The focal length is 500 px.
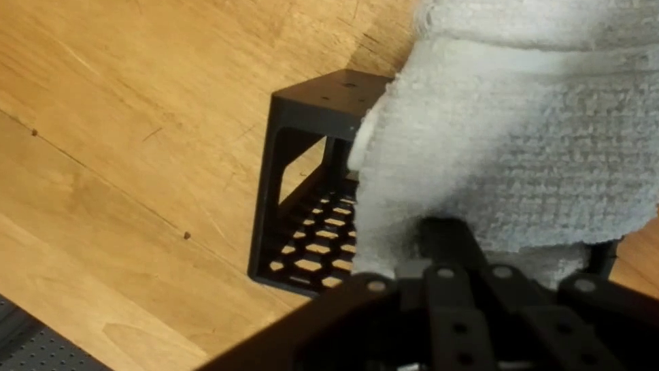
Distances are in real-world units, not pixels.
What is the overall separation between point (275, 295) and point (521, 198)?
249 mm

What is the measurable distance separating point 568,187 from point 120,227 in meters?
0.331

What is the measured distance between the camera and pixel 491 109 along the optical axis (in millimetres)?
149

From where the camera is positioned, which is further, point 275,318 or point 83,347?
point 83,347

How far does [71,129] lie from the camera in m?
0.370

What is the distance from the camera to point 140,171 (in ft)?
1.201

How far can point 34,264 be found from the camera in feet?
1.362

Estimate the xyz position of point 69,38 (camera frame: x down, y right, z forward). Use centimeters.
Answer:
(-10.0, -17.6, 34.9)

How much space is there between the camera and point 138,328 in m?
0.408

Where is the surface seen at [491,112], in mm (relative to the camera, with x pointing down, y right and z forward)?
(-22, 49, 149)

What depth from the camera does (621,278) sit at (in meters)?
0.303

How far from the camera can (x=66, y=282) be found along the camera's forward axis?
41.2 cm

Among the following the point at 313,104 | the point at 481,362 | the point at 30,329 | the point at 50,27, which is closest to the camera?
the point at 481,362

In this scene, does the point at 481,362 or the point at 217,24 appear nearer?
the point at 481,362

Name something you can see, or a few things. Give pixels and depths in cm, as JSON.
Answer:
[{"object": "box", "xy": [319, 111], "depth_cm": 17.9}, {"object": "towel", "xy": [530, 119], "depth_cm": 14.7}]

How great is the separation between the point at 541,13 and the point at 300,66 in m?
0.191

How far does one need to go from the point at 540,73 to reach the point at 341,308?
9.2 cm

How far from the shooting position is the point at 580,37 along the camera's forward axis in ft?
0.468
